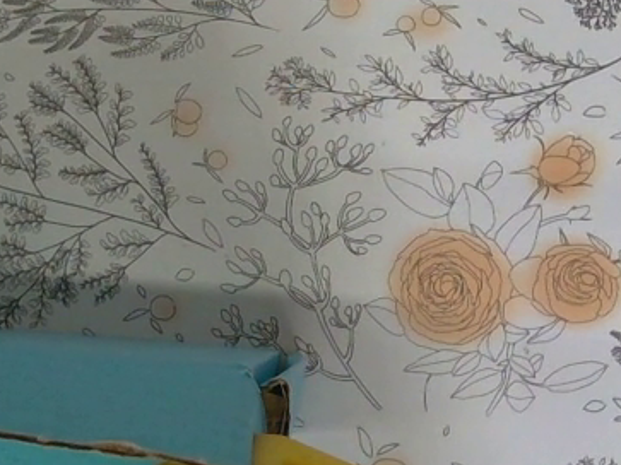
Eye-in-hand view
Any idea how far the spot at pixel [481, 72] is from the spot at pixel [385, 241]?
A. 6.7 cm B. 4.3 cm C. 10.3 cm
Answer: A
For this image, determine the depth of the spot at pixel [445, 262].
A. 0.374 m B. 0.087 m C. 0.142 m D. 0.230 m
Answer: D
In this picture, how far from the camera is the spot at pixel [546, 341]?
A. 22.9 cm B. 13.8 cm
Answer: A
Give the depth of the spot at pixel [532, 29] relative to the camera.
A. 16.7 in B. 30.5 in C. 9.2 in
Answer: C
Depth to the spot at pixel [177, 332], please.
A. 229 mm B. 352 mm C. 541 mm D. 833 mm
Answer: A
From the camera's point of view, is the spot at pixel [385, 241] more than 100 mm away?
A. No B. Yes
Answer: B
